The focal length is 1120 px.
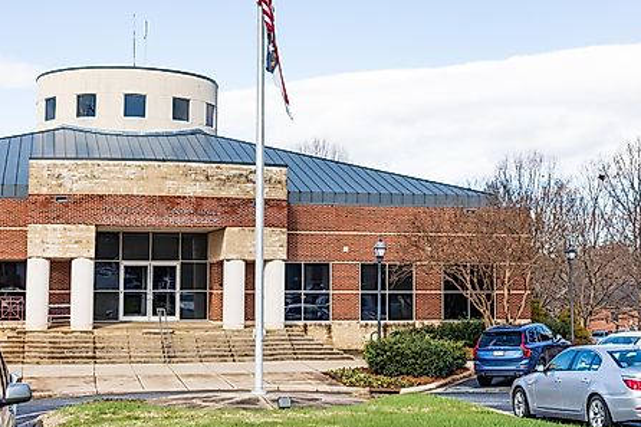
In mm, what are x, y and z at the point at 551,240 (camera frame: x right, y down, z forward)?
(10302, 1215, 50093)

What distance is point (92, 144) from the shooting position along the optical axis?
46223 millimetres

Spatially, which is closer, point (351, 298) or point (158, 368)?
point (158, 368)

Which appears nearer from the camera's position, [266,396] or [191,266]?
[266,396]

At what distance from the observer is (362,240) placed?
44255mm

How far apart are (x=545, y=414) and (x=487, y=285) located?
2502cm

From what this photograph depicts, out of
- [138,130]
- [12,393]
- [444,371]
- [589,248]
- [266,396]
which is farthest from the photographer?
[589,248]

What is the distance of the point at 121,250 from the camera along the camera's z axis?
146 ft

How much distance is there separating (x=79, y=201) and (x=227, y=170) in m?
5.47

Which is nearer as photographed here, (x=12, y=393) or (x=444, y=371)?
(x=12, y=393)

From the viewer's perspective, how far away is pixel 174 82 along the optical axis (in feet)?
164

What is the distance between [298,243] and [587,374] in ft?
89.5

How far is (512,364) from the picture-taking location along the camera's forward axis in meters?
28.8

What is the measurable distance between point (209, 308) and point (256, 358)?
880 inches

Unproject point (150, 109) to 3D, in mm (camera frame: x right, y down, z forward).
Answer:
(-7528, -4573, 49325)

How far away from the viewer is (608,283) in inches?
2406

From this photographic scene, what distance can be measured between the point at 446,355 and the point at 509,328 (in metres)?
1.93

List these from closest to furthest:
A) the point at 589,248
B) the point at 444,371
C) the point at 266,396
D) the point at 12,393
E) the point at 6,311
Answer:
the point at 12,393 → the point at 266,396 → the point at 444,371 → the point at 6,311 → the point at 589,248

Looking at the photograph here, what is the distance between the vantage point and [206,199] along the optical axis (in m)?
40.9

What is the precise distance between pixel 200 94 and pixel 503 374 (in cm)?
2620

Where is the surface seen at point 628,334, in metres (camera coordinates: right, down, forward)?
(7.80, 3.05, 28.47)

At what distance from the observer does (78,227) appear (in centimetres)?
3984

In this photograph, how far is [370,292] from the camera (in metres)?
44.3
